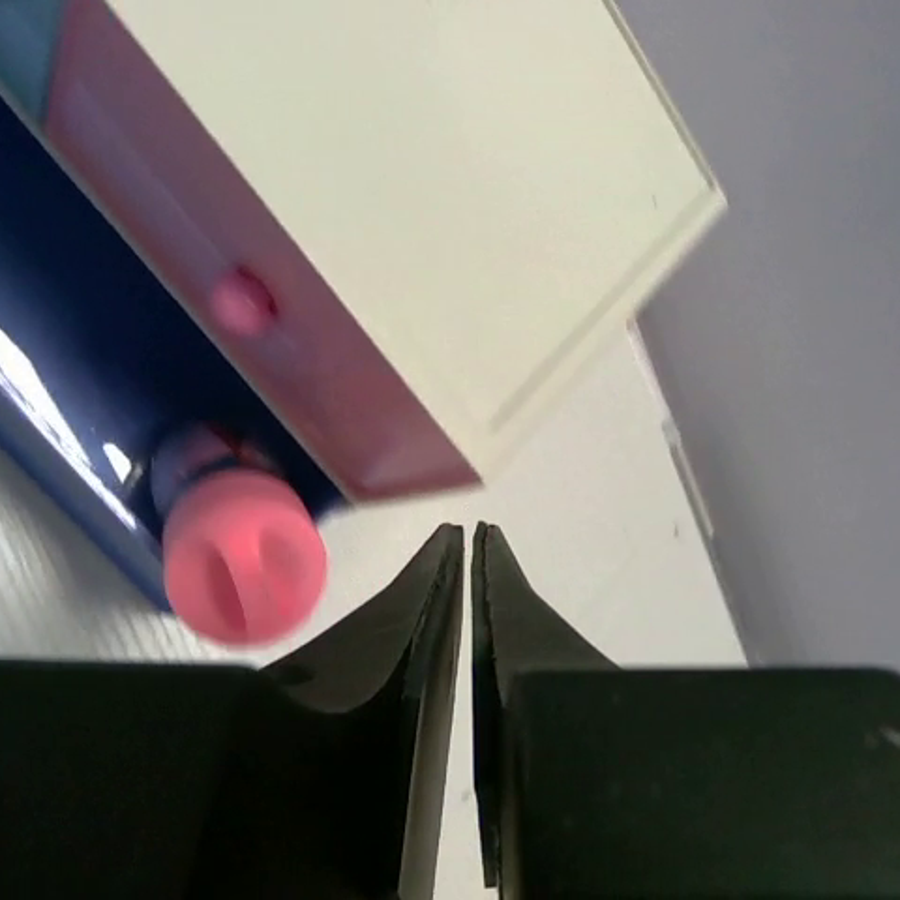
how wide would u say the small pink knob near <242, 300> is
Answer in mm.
approximately 17 mm
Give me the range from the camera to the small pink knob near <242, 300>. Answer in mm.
approximately 200 mm
